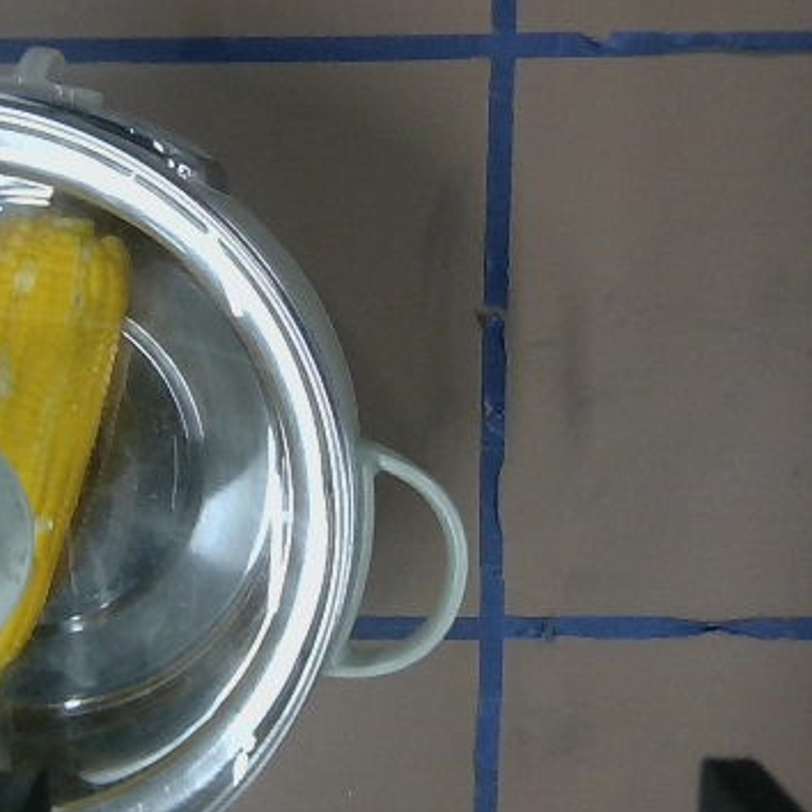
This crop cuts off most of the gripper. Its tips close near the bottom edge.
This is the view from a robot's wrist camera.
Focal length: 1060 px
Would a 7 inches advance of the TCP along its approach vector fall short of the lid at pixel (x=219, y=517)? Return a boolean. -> True
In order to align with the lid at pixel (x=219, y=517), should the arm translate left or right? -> Left.
